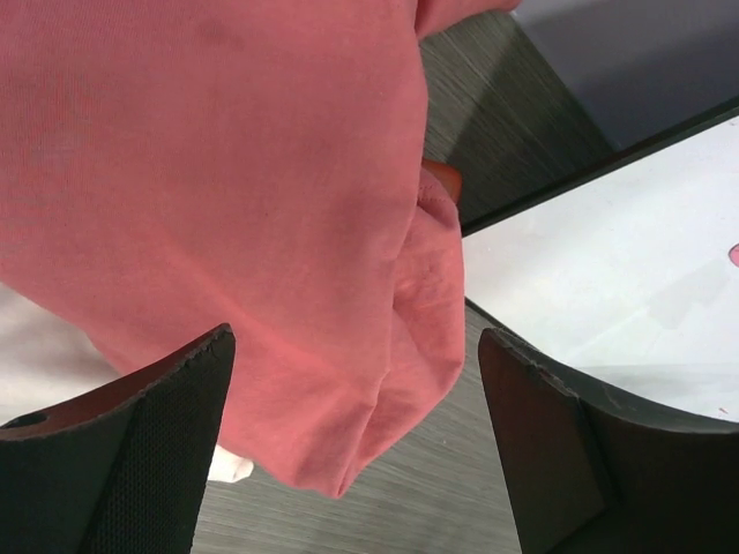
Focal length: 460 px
How far does the point at (409, 245) sit from the point at (523, 484) in cm?
=> 11.5
what is distance of the point at (409, 245) to the camera
Give it in cm.
=> 20.4
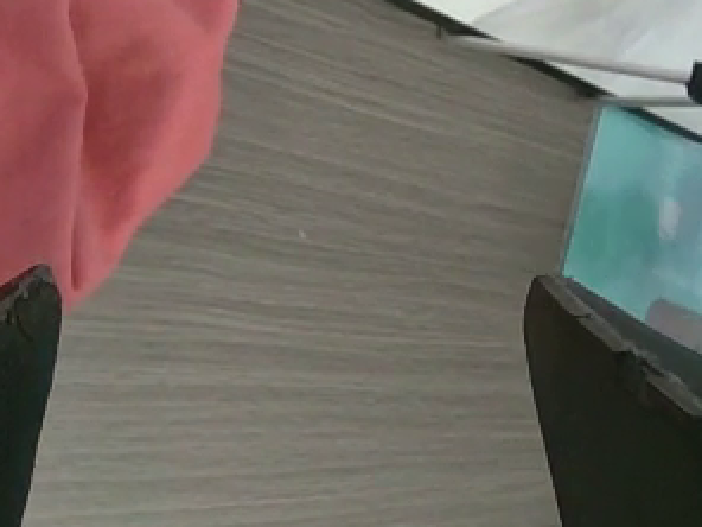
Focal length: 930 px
How far does the point at (359, 93) sit from the point at (240, 195) in cm?
=> 6.9
what is distance of the point at (475, 15) to the camera
Give it in cm.
=> 38.7
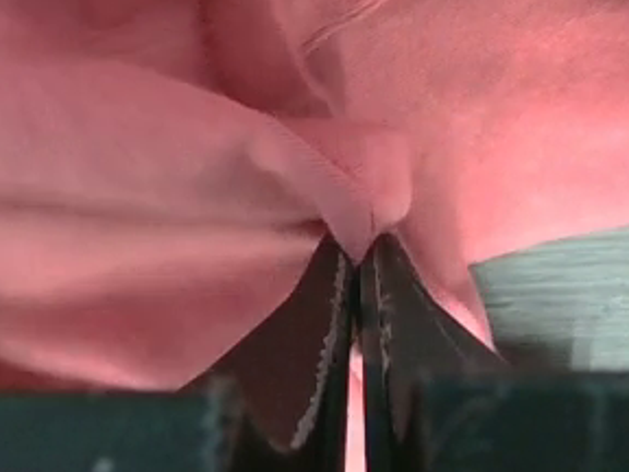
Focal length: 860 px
How far does the point at (558, 71) sit from the point at (186, 359) in cm?
=> 8.9
what is distance of the point at (18, 339) to the camera
Give it in cm.
=> 16.1
